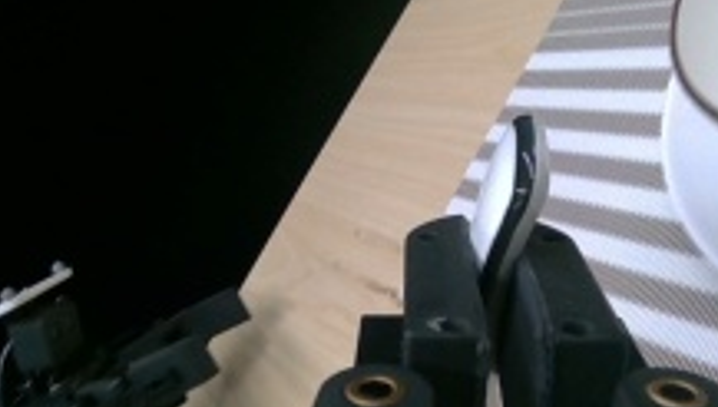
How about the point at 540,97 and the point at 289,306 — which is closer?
the point at 540,97

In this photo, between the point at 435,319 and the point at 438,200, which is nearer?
the point at 435,319

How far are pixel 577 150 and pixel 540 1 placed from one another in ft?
0.413

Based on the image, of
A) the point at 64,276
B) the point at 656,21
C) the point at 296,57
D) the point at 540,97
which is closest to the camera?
the point at 656,21

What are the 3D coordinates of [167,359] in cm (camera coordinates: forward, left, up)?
(36.3, 9.5, -7.8)

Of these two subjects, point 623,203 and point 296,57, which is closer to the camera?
point 623,203

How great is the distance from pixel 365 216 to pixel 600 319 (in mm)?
365

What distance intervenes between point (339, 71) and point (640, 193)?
35.49 inches

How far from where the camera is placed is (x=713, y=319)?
0.224 m

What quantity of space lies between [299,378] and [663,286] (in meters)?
0.226

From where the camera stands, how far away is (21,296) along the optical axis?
0.403 m

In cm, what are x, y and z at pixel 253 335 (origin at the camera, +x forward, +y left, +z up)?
(48.3, 7.0, -8.8)

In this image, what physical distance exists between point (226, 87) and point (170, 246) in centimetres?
24.9

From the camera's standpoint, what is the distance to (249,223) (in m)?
1.119

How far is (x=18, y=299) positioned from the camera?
401 mm

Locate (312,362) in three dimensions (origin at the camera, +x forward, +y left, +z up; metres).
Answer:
(0.406, 0.025, -0.090)

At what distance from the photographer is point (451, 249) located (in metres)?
0.099

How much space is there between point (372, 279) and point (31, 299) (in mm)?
189

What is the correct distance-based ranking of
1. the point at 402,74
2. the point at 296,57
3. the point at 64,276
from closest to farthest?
the point at 64,276 < the point at 402,74 < the point at 296,57

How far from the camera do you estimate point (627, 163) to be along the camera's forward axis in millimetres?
287

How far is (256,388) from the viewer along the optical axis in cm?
44.1

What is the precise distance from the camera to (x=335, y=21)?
44.34 inches

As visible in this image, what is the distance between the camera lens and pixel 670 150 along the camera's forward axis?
0.822 ft
